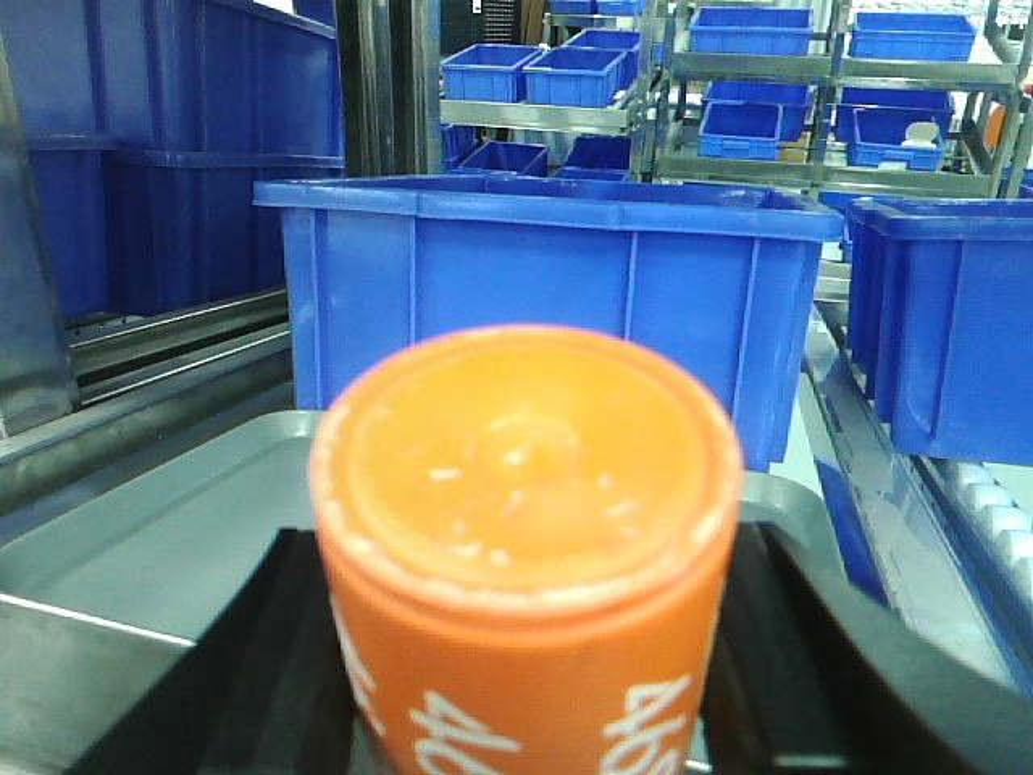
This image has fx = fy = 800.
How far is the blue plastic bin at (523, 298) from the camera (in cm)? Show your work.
Physical size ~ 33.2 cm
Edge pixels: (286, 266), (805, 336)
Apparent size = sqrt((805 - 286)**2 + (336 - 266)**2) = 524 px
Depth = focal length * physical size / apparent size = 800 * 33.2 / 524 = 50.7 cm
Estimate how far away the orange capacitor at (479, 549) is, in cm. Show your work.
Physical size ~ 4.2 cm
Edge pixels: (318, 549), (731, 549)
Apparent size = 731 - 318 = 413 px
Depth = focal length * physical size / apparent size = 800 * 4.2 / 413 = 8.1 cm
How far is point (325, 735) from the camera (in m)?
0.08
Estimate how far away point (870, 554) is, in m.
0.40
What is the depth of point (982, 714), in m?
0.07
